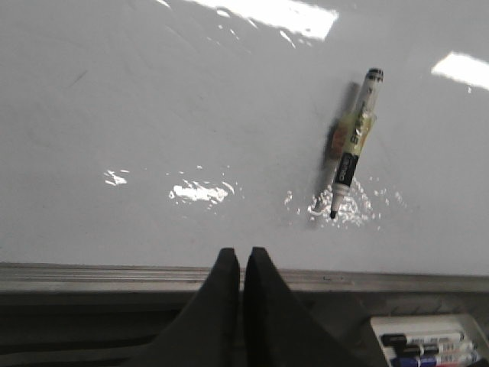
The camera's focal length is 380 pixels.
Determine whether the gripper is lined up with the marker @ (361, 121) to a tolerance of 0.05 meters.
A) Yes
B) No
B)

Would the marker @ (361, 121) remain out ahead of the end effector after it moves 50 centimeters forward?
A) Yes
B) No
B)

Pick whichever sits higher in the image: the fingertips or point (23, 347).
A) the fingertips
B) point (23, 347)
A)

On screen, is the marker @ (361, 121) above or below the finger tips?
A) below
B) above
B)

